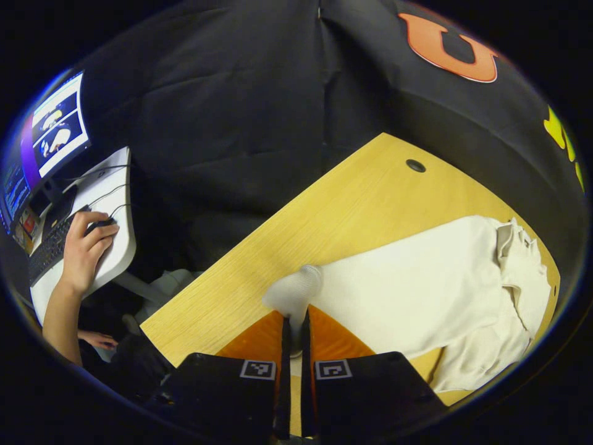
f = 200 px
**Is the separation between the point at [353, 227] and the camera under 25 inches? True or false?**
True.

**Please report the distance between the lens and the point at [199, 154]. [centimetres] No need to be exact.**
58 centimetres.

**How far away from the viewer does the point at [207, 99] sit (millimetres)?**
439 millimetres.

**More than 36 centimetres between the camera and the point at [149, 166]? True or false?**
True.

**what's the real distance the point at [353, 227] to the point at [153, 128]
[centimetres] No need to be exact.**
66 centimetres.

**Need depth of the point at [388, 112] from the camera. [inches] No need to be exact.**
20 inches.

